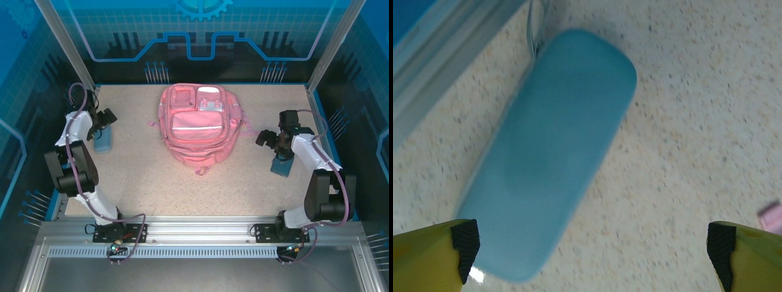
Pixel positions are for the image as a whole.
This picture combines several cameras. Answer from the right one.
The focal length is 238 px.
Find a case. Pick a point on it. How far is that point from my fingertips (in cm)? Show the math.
Where the fingertips would meet: pixel (590, 232), depth ≈ 9.3 cm
Case: pixel (555, 146), depth ≈ 15.0 cm
Ahead = object depth - fingertip depth = 15.0 - 9.3 = 5.7 cm
Right of the fingertips ≈ -2.2 cm
Down from the fingertips ≈ -3.4 cm
Straight-line distance = sqrt(ahead^2 + right^2 + down^2) = sqrt(5.7^2 + (-2.2)^2 + (-3.4)^2) = 7.0 cm
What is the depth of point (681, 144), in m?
0.212
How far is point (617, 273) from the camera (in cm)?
20.7
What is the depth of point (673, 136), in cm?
21.0
